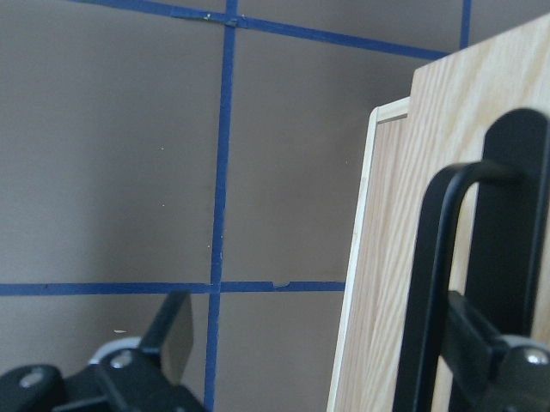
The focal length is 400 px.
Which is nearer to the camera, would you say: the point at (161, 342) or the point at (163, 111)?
point at (161, 342)
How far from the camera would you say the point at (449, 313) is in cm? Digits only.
13.0
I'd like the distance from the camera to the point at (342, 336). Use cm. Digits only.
39.2
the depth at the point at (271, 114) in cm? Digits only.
36.5
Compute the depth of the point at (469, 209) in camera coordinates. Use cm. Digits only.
20.5
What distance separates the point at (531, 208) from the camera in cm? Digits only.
13.8
